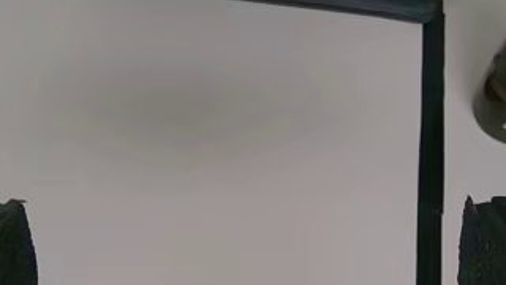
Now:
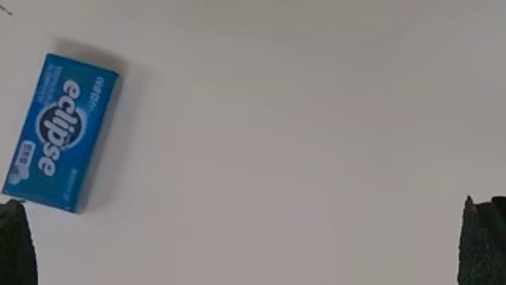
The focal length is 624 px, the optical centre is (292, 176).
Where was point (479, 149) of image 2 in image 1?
[256, 178]
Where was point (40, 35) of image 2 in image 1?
out of view
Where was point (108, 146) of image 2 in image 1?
out of view
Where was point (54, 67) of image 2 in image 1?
out of view
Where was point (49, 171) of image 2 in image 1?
out of view
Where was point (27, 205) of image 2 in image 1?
out of view
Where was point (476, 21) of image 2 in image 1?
[228, 89]
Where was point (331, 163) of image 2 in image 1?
[140, 223]
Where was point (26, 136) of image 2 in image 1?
out of view
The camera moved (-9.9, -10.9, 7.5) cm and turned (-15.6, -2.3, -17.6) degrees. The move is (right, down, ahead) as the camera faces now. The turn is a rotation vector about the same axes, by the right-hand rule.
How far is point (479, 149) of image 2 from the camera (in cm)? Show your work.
In image 1: (256, 178)
Lens distortion: small
Without the rotation = (256, 178) rotated by (15.6, 2.3, 17.6) degrees = (308, -1)
Disparity in x = 308 - 479 = -171 px
Pixels from centre = 308 - 292 = 16 px
Depth = (focal length * move right - pixels from centre * move ahead) / disparity = (624 * (-9.9) - 16 * 7.5) / (-171) = (-6177.6 - 120) / (-171) = -6297.6 / (-171) = 36.8 cm
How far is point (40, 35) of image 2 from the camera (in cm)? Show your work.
In image 1: out of view, so can't triangulate
Estimated depth: about 34.6 cm
